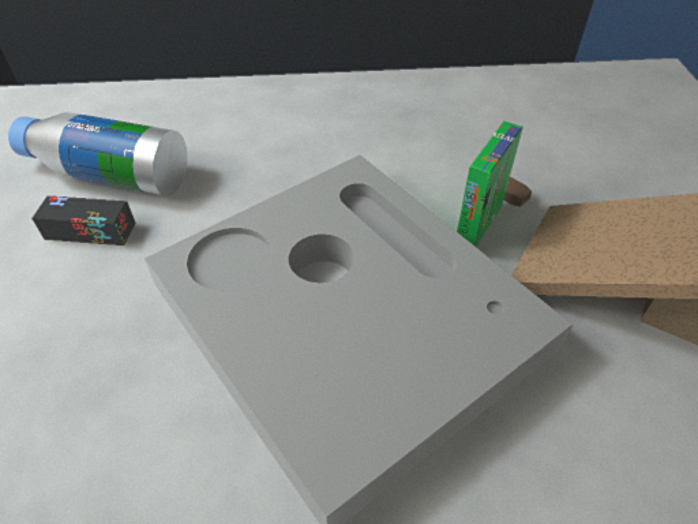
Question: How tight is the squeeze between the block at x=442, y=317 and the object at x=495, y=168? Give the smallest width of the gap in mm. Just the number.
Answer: 8

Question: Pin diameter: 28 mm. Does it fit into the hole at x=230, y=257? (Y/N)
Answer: Y

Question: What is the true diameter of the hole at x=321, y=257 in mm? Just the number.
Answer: 40

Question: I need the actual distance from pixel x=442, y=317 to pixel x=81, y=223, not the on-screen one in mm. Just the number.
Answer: 245

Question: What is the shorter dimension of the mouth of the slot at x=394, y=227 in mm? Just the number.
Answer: 26

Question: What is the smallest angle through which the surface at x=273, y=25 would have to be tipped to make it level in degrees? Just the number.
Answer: 90

